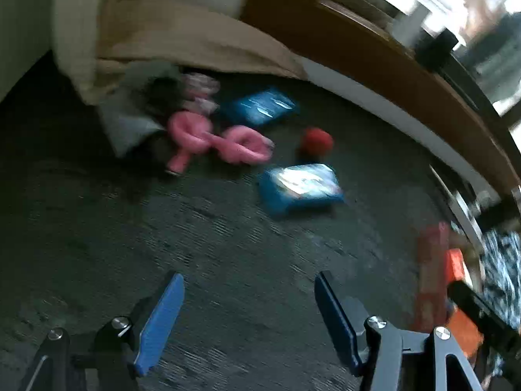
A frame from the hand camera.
teleop here, will the red ball at [318, 142] fit between the pads at 3 in open? Return a boolean. Answer: true
